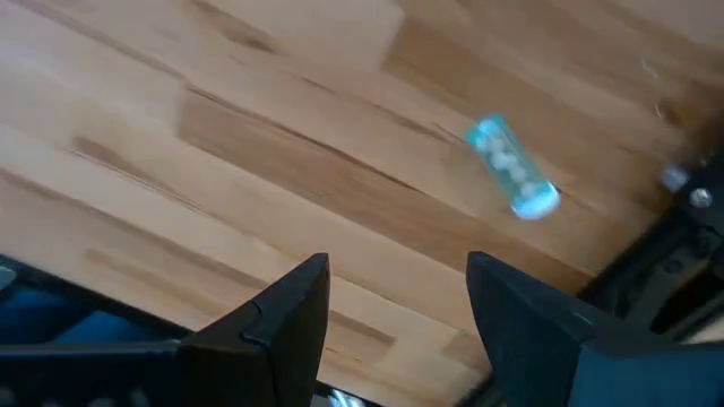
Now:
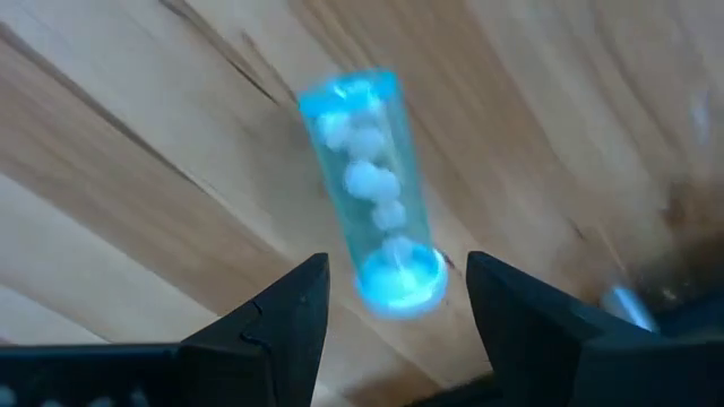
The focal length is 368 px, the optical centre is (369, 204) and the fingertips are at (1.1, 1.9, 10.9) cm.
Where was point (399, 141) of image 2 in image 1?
[514, 139]
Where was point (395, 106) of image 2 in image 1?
[506, 126]
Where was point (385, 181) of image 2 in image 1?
[514, 158]
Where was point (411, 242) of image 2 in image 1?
[534, 184]
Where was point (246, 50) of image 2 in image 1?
[435, 128]
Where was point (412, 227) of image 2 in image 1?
[533, 177]
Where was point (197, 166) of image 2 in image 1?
[423, 184]
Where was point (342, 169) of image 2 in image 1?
[490, 159]
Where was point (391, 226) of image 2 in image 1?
[522, 180]
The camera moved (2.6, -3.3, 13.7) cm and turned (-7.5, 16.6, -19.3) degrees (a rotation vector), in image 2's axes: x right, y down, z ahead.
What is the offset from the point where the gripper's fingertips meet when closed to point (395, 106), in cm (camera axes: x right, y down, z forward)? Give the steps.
Same point in image 1: (506, 126)
Lens distortion: small
Without the rotation = (506, 126) rotated by (7.5, -16.6, 19.3) degrees = (422, 113)
Disparity in x = 422 - 395 = 27 px
Pixels from centre = 422 - 369 = 53 px
Depth = (focal length * move right - pixels from centre * move ahead) / disparity = (368 * 2.6 - 53 * 13.7) / 27 = (956.8 - 726.1) / 27 = 230.7 / 27 = 8.5 cm
Right of the camera = (x - centre x) * depth / focal length = (395 - 369) * 8.5 / 368 = 0.6 cm
Down from the camera = (y - centre y) * depth / focal length = (106 - 204) * 8.5 / 368 = -2.3 cm
From the fingertips = (right, down, depth) - fingertips = (0.6, -2.3, 8.5) - (1.1, 1.9, 10.9) = (-0.5, -4.2, -2.4) cm
Between the fingers? no
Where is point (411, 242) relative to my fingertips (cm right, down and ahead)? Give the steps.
Same point in image 1: (534, 184)
Lens distortion: small
Without the rotation = (534, 184) rotated by (7.5, -16.6, 19.3) degrees = (425, 174)
Disparity in y = 174 - 242 = -68 px
Pixels from centre = 174 - 204 = -30 px
Depth = (focal length * move down - pixels from centre * move ahead) / disparity = (368 * (-3.3) - (-30) * 13.7) / (-68) = (-1214.4 - (-411)) / (-68) = -803.4 / (-68) = 11.8 cm
Right of the camera = (x - centre x) * depth / focal length = (411 - 369) * 11.8 / 368 = 1.3 cm
Down from the camera = (y - centre y) * depth / focal length = (242 - 204) * 11.8 / 368 = 1.2 cm
From the fingertips = (right, down, depth) - fingertips = (1.3, 1.2, 11.8) - (1.1, 1.9, 10.9) = (0.2, -0.7, 0.9) cm
Between the fingers? maybe
